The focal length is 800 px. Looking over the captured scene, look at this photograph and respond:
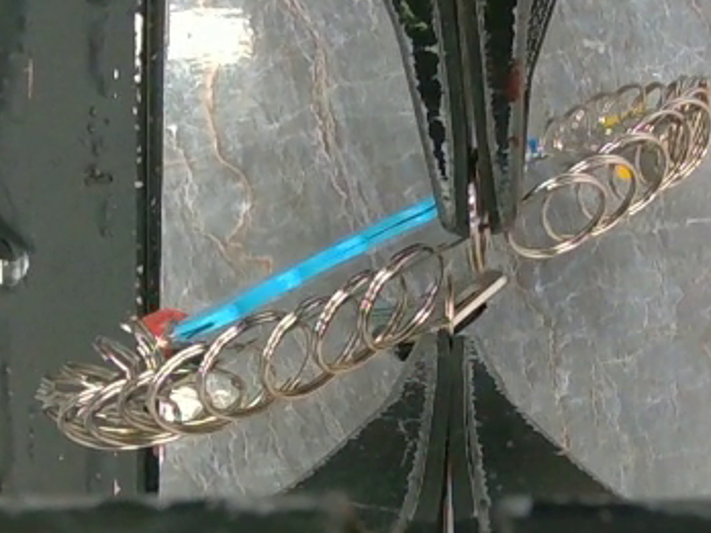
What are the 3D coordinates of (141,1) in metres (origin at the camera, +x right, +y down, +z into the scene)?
(-0.081, -0.102, 0.316)

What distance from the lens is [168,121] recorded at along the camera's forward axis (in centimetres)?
31.8

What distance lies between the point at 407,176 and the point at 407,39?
21.3 centimetres

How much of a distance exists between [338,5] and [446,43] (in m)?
0.220

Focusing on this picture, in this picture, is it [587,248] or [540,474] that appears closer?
[540,474]

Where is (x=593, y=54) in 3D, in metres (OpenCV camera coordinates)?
(0.104, -0.093, 0.336)

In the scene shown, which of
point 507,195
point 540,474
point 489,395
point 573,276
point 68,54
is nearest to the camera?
point 540,474

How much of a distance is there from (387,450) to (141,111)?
25.2 cm

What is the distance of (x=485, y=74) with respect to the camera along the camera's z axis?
0.121 meters

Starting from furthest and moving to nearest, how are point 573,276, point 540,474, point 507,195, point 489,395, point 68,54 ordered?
point 573,276, point 68,54, point 507,195, point 489,395, point 540,474

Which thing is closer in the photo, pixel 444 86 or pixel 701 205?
pixel 444 86

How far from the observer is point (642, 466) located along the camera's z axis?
0.341 meters

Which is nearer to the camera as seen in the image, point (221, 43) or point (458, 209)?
point (458, 209)

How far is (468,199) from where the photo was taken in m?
0.137

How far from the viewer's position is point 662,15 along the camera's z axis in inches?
13.34

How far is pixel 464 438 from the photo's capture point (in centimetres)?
9.8

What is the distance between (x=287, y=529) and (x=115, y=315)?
295 mm

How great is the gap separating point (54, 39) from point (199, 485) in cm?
17.7

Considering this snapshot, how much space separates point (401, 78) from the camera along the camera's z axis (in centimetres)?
32.7

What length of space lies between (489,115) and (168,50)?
0.727ft

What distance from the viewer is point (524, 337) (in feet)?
1.098

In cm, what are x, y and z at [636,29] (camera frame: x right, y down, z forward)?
(12.4, -10.5, 33.8)

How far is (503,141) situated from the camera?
0.419 feet
